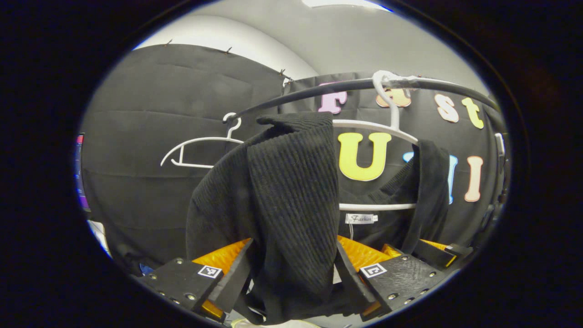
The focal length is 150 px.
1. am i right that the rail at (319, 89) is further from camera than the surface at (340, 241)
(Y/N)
Y
